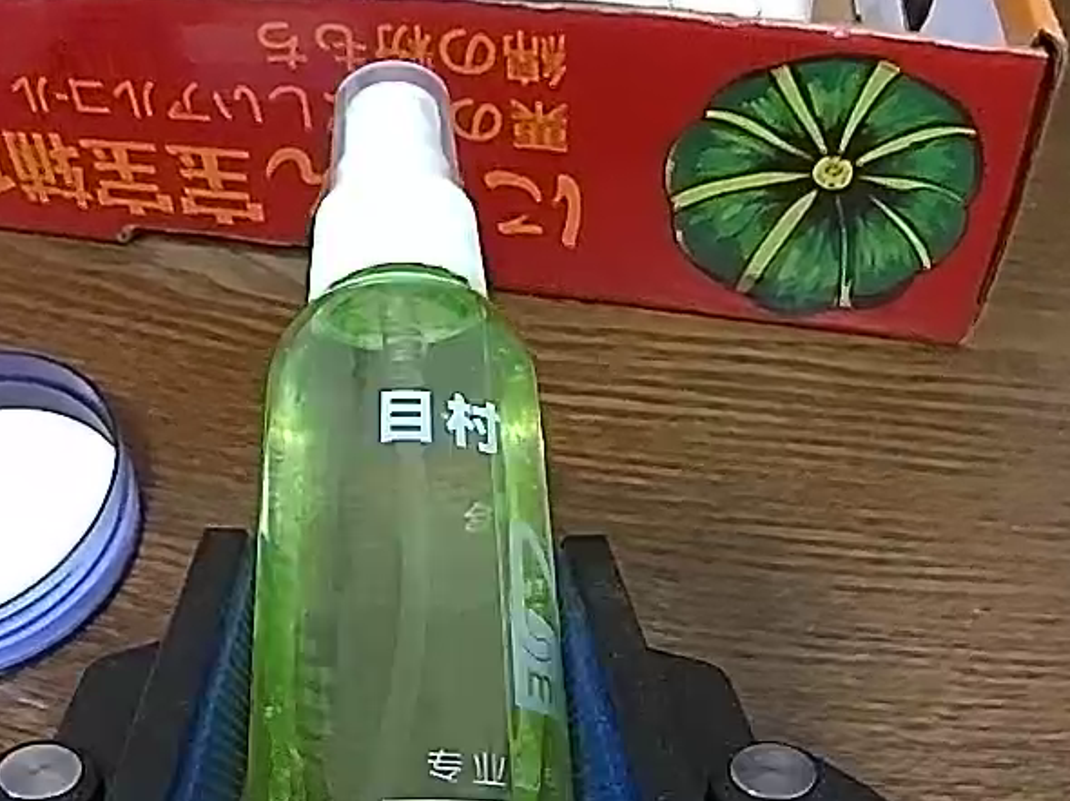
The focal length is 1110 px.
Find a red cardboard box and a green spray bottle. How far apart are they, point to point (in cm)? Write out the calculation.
Red cardboard box: at (225, 116), depth: about 22.2 cm
Green spray bottle: at (412, 638), depth: about 9.6 cm
Difference in the image plane: about 7.4 cm
Depth difference = 22.2 - 9.6 = 12.6 cm
Total distance = sqrt(difference in the image plane^2 + depth difference^2) = sqrt(7.4^2 + 12.6^2) = 14.6 cm
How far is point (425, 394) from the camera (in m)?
0.112
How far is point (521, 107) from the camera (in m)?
0.201
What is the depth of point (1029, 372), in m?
0.202
